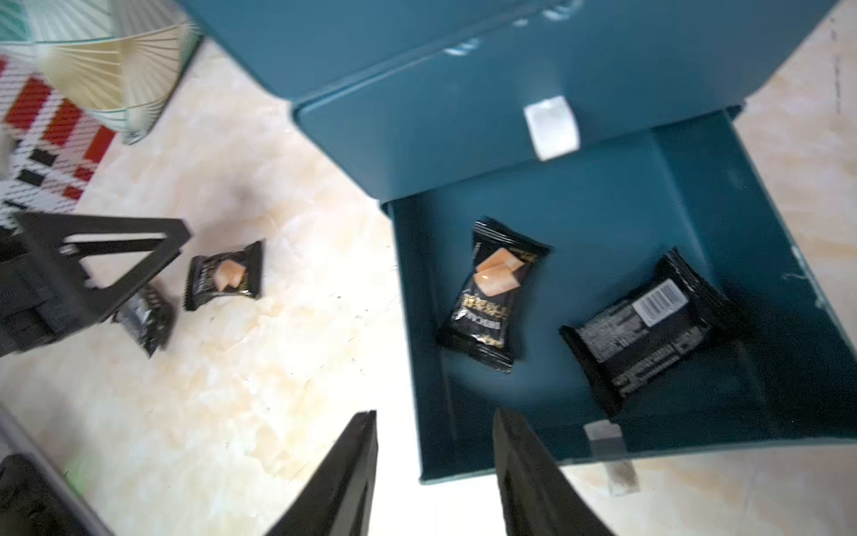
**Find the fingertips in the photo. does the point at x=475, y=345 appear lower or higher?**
Higher.

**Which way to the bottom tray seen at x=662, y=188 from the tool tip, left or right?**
Right.

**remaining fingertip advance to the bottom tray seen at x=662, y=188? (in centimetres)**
14 cm.

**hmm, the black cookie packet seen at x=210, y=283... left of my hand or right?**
Left.

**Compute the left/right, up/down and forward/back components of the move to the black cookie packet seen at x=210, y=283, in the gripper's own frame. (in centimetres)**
Left by 21 cm, then down by 6 cm, then forward by 18 cm.

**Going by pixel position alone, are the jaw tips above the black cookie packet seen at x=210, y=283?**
No.

